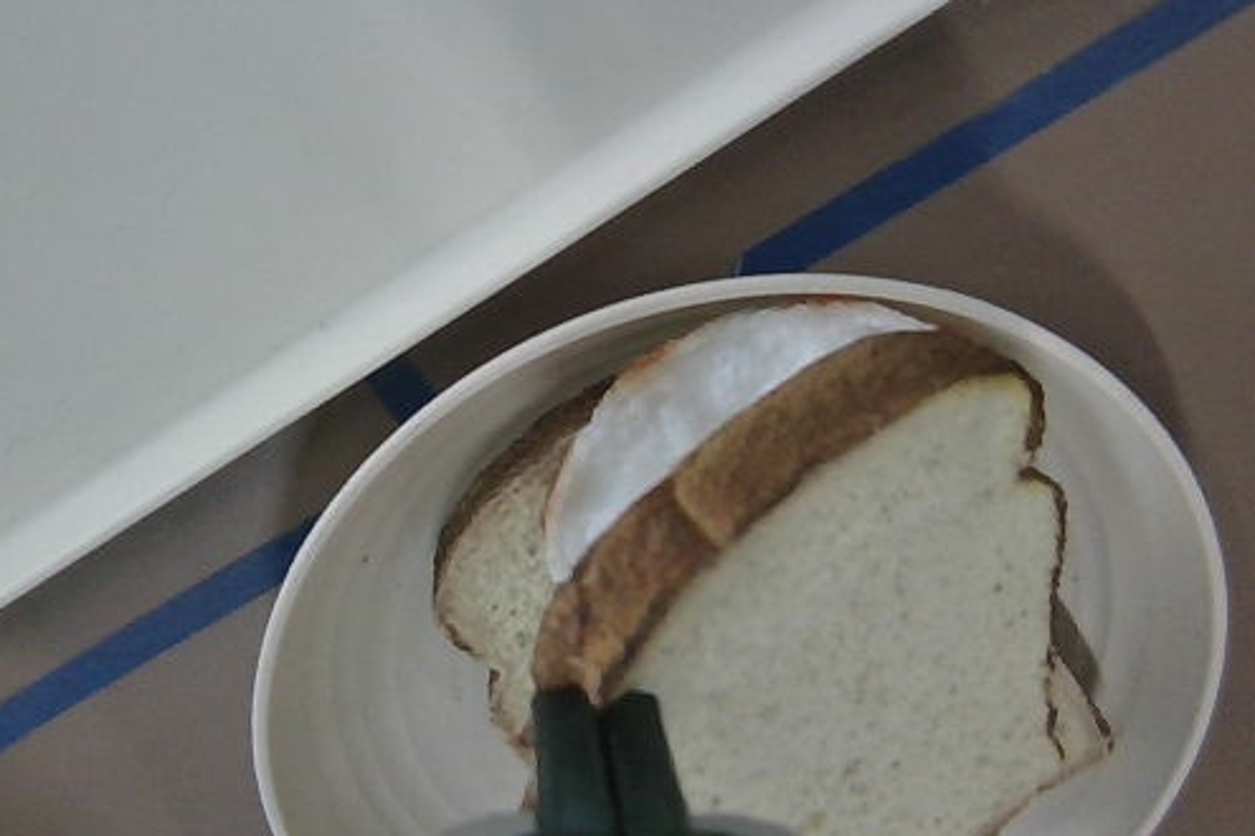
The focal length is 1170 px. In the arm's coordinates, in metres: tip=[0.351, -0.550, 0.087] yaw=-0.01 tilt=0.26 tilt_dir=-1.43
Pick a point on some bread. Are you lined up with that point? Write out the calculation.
Bread: pixel (825, 594)
Where the gripper would land: (562, 564)
Offset right in the picture ≈ 0.037 m
Offset up in the picture ≈ 0.013 m, ignoring height (the point only appears below the landing spot because of the viewpoint)
Picture right, in the arm's axes = (cos(yaw), sin(yaw)) = (cos(-0.01), sin(-0.01)) = (1.000, -0.010)
Picture up, in the arm's axes = (-sin(yaw), cos(yaw)) = (0.010, 1.000)
Move = offset right · picture right + offset up · picture up = 0.037 · (1.000, -0.010) + 0.013 · (0.010, 1.000) = (0.037, 0.013) m
Goal = tip + move = (0.351, -0.550) + (0.037, 0.013) = (0.388, -0.537) m
Length of the move = √(0.037² + 0.013²) = 0.039 m
Lined up (within 0.02 m)? 0.039 ≥ 0.02, so no
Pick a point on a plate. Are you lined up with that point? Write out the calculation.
Plate: pixel (381, 751)
Where the gripper would land: (562, 564)
Offset right in the picture ≈ -0.037 m
Offset up in the picture ≈ -0.063 m
Picture right, in the arm's axes = (cos(yaw), sin(yaw)) = (cos(-0.01), sin(-0.01)) = (1.000, -0.010)
Picture up, in the arm's axes = (-sin(yaw), cos(yaw)) = (0.010, 1.000)
Move = offset right · picture right + offset up · picture up = -0.037 · (1.000, -0.010) + (-0.063) · (0.010, 1.000) = (-0.038, -0.063) m
Goal = tip + move = (0.351, -0.550) + (-0.038, -0.063) = (0.313, -0.613) m
Length of the move = √((-0.038)² + (-0.063)²) = 0.074 m
Lined up (within 0.02 m)? 0.074 ≥ 0.02, so no
